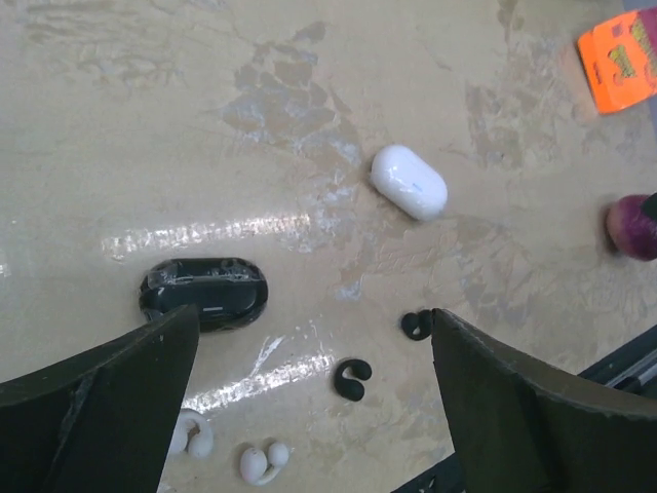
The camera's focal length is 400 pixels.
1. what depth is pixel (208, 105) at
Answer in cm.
24.3 centimetres.
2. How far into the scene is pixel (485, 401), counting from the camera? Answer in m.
0.095 metres.
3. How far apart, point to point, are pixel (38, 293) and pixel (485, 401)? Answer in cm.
20.2 centimetres.
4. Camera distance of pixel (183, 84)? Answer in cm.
23.7 centimetres.
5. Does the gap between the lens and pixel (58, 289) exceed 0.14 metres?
Yes.
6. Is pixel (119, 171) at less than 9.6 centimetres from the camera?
No.
